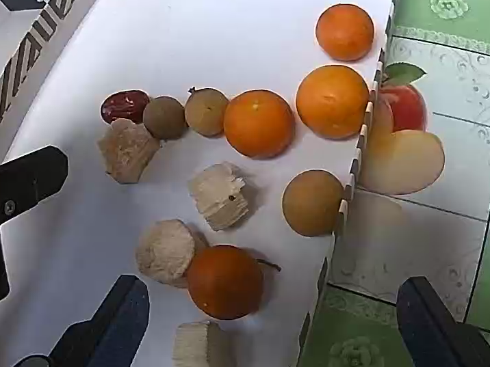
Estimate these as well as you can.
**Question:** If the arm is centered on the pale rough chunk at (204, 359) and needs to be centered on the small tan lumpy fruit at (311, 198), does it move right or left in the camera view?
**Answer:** Right

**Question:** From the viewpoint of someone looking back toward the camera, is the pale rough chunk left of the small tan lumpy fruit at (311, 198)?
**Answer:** No

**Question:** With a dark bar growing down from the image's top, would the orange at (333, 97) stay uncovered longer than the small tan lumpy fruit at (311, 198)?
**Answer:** No

